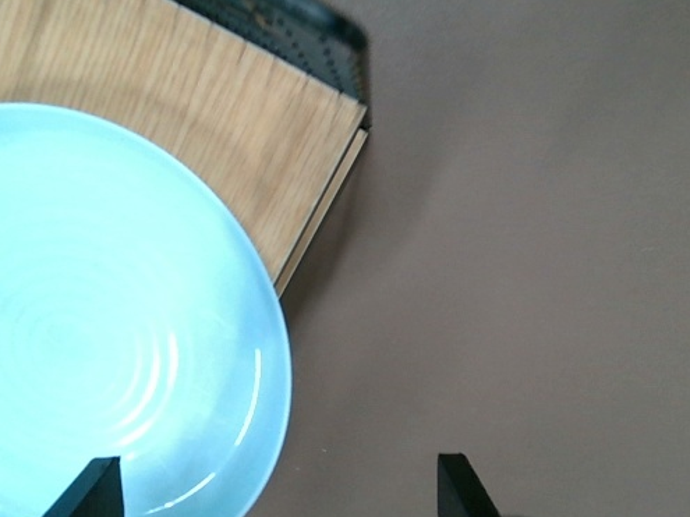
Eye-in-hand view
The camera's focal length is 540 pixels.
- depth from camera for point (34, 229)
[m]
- 0.191 m
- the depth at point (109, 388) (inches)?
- 8.0 in
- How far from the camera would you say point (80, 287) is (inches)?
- 7.7 in
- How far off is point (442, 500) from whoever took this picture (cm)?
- 14.3 cm
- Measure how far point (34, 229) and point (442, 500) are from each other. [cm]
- 16.6 cm
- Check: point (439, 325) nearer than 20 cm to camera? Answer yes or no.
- no
